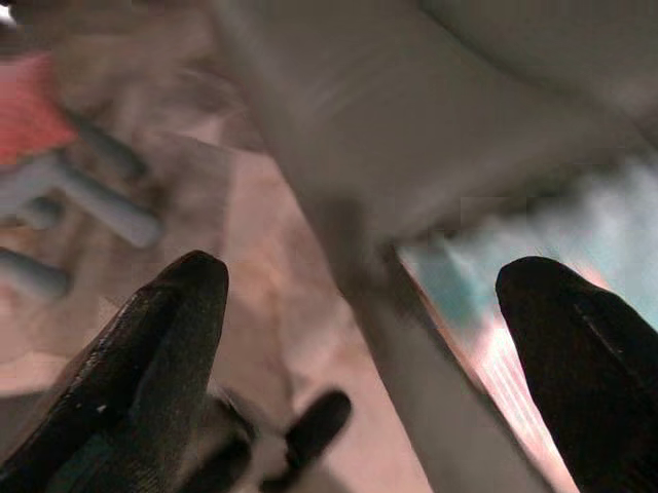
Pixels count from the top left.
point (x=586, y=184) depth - 27.7 cm
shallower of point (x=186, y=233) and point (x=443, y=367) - Point (x=443, y=367)
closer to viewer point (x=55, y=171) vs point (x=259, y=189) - Point (x=55, y=171)
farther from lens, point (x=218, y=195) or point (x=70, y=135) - Point (x=218, y=195)
